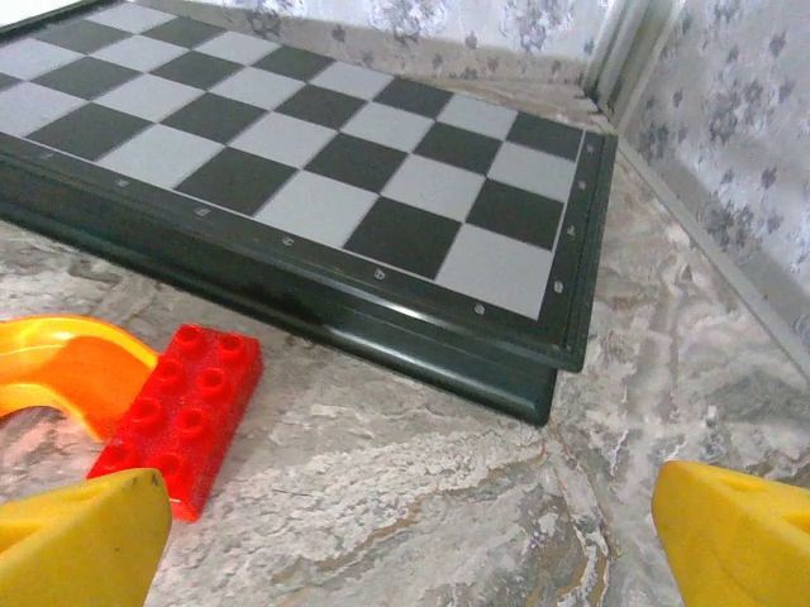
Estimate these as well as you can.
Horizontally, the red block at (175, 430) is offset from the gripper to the left.
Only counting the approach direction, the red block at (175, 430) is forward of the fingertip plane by 2.2 in.
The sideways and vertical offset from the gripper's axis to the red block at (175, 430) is 3.0 in left and 1.3 in down.
